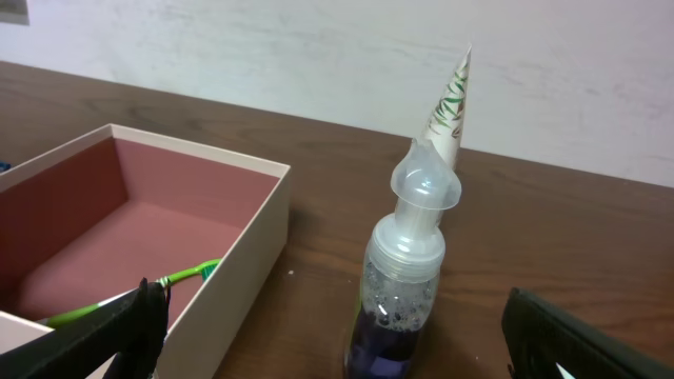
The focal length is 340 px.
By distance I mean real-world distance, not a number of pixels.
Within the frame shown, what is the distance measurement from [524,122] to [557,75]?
81mm

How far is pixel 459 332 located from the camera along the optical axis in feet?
0.95

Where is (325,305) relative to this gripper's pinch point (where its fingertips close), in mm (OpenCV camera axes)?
(-7, 68, 203)

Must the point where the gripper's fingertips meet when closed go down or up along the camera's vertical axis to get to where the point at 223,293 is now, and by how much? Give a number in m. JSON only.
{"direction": "down", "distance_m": 0.032}

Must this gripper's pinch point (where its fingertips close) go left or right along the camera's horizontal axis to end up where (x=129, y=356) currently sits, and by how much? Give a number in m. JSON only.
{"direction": "left", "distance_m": 0.050}

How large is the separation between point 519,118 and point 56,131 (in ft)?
2.30

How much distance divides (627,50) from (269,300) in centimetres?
57.6

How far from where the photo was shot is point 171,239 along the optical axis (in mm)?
336

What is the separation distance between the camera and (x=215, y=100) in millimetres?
637

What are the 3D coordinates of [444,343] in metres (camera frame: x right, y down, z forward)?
(0.091, 0.128, 0.280)

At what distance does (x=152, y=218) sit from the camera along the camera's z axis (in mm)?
357

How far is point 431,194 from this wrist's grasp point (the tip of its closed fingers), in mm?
83

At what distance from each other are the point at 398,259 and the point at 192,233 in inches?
9.80

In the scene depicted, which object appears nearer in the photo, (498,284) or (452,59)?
(498,284)

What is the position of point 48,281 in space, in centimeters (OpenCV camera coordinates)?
(-23.6, 7.8, 28.0)

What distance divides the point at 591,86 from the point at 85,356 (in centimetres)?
64.3

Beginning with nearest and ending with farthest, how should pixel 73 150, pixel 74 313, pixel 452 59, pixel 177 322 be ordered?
pixel 177 322, pixel 74 313, pixel 73 150, pixel 452 59

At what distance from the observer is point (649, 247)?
422 mm

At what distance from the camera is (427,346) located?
27.6cm

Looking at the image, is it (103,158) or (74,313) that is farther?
(103,158)

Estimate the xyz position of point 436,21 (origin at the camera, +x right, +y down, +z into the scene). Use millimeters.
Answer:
(150, -243, 496)

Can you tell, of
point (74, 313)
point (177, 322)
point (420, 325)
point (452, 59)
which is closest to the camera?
point (177, 322)

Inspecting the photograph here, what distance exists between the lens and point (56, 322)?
0.25 meters

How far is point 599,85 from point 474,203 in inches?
10.69

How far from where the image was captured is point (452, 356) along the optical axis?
0.27 metres

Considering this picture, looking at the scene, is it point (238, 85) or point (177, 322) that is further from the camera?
point (238, 85)

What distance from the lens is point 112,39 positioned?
0.61 metres
